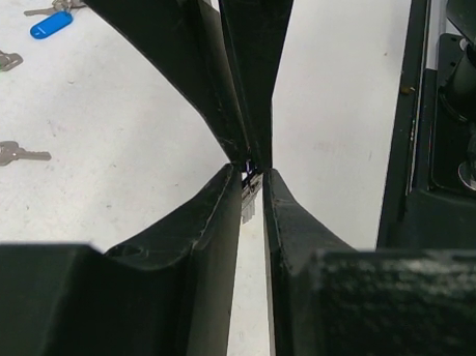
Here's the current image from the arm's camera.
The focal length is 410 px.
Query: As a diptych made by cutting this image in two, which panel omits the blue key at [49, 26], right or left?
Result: Right
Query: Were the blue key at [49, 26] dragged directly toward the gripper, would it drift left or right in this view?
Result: Right
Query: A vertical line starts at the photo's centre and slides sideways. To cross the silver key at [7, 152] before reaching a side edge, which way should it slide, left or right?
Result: Left
